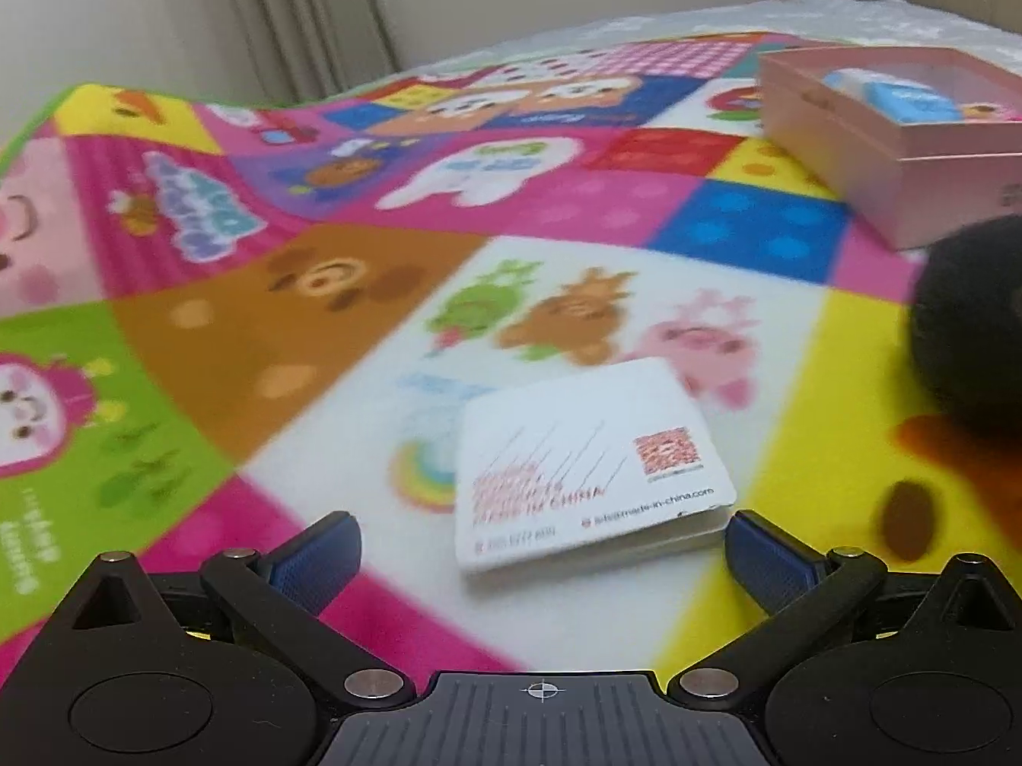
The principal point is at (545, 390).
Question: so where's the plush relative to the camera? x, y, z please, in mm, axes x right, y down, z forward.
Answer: (136, -18, 121)

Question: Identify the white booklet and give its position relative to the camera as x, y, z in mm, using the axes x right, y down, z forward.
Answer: (12, 23, 170)

